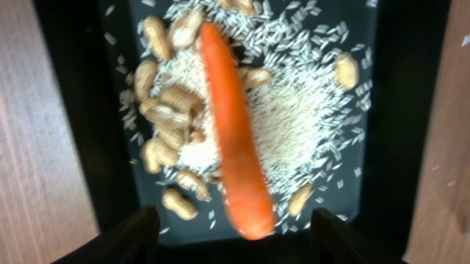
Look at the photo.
Lateral offset direction of the black tray seen at (408, 42) relative to the TCP: left or right? Use a full sentence.
The black tray seen at (408, 42) lies to the gripper's right.
What depth does the camera see the black tray seen at (408, 42) at? Use a full sentence.
From where the picture was taken, the black tray seen at (408, 42) is about 13.2 cm away.
how far is the black tray seen at (408, 42) off the gripper line vertically in the hand cam
Use a full sentence.
The TCP, moving up or down in the tool frame to center on the black tray seen at (408, 42), needs to go 5.9 cm up.
